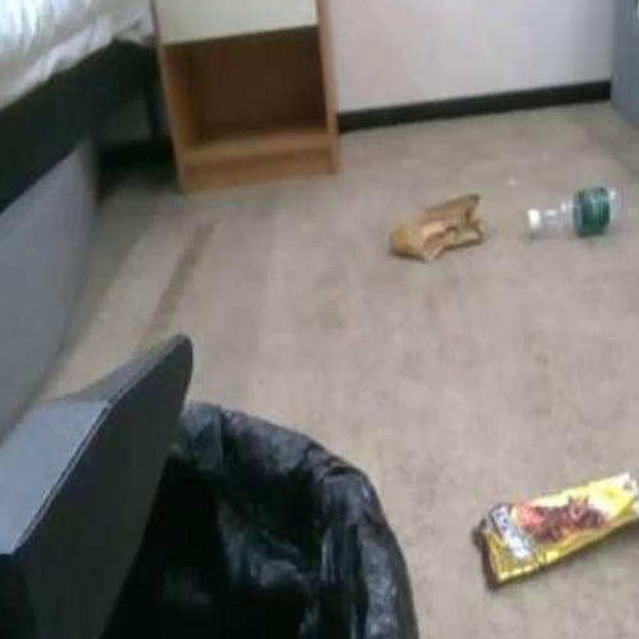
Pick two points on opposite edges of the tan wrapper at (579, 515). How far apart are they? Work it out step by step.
True size: about 5.8 cm
Edges: (569, 488), (590, 545)
Size in pixels = sqrt((590 - 569)^2 + (545 - 488)^2) = 61 px
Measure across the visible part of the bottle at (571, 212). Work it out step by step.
True size: about 16.1 cm
Edges: (528, 212), (617, 212)
Size in pixels = 617 - 528 = 89 px
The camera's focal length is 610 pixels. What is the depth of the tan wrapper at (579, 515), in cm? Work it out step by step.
Distance = focal length * true size / size in pixels = 610 * 5.8 / 61 = 58.0 cm
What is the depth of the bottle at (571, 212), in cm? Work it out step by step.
Distance = focal length * true size / size in pixels = 610 * 16.1 / 89 = 110.3 cm
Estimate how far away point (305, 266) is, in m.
1.153
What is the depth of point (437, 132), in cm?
175.3
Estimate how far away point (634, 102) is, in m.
1.615
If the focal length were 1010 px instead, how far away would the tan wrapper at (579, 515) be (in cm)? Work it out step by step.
Distance = focal length * true size / size in pixels = 1010 * 5.8 / 61 = 96.0 cm
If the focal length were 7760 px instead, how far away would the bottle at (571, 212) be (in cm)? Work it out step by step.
Distance = focal length * true size / size in pixels = 7760 * 16.1 / 89 = 1403.8 cm
